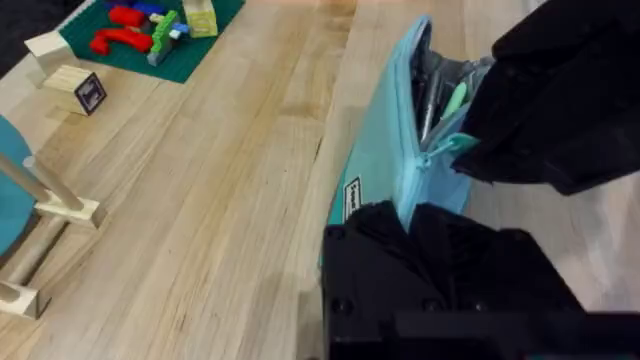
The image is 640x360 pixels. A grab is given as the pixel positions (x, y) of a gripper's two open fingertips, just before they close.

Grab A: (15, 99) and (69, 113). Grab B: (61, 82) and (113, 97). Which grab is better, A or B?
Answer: B

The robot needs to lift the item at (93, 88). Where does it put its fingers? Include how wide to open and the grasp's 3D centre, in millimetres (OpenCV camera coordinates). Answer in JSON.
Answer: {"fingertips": [[42, 101], [115, 96]], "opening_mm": 62, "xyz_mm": [-217, -77, 332]}

